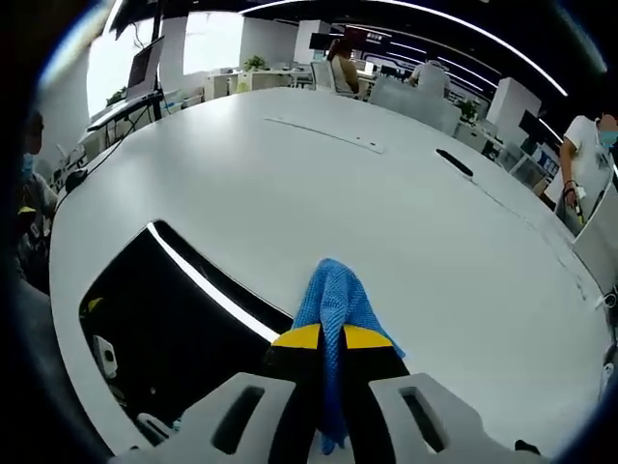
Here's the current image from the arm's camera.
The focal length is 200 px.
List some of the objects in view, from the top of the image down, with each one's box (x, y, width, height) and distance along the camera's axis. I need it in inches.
- white office chair: [311, 60, 44, 38], 64.4 in
- computer monitor: [380, 65, 19, 12], 169.8 in
- green potted plant: [456, 100, 21, 23], 76.3 in

